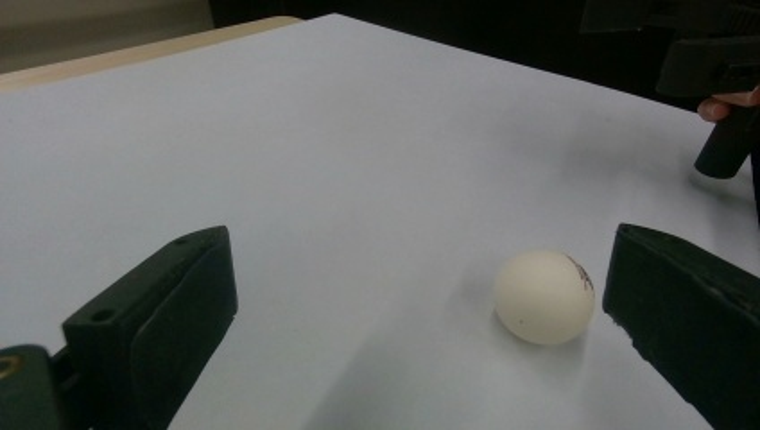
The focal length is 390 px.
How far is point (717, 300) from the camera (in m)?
0.064
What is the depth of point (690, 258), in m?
0.072
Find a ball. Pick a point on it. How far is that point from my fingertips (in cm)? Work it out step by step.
Where the fingertips would meet: at (413, 241), depth: about 11.4 cm
Ball: at (542, 296), depth: about 15.1 cm
Ahead = object depth - fingertip depth = 15.1 - 11.4 = 3.7 cm
Right of the fingertips: about 5.4 cm
Down from the fingertips: about 2.4 cm
Straight-line distance = sqrt(ahead^2 + right^2 + down^2) = sqrt(3.7^2 + 5.4^2 + 2.4^2) = 7.0 cm
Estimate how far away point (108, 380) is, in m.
0.054
